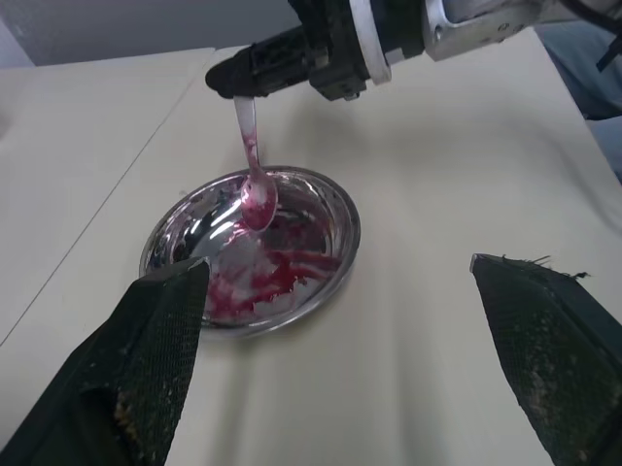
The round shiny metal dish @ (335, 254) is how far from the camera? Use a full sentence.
From the lens, the round shiny metal dish @ (335, 254) is about 23.4 centimeters away.

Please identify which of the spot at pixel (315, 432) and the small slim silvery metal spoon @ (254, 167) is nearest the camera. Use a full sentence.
For the spot at pixel (315, 432) versus the small slim silvery metal spoon @ (254, 167), closer to the camera is the spot at pixel (315, 432).

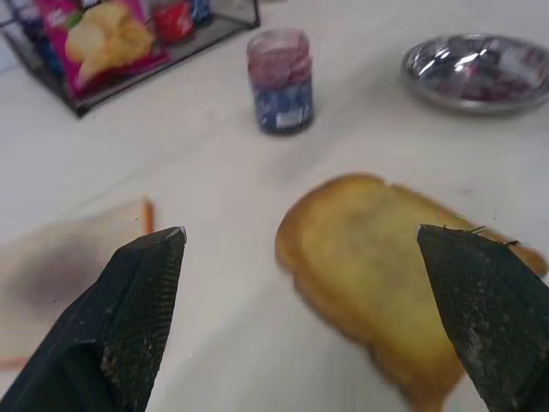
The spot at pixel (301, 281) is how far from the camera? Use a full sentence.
From the lens, the spot at pixel (301, 281) is about 20.2 centimeters away.

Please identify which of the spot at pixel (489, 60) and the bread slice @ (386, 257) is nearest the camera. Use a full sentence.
For the spot at pixel (489, 60) versus the bread slice @ (386, 257), closer to the camera is the bread slice @ (386, 257).

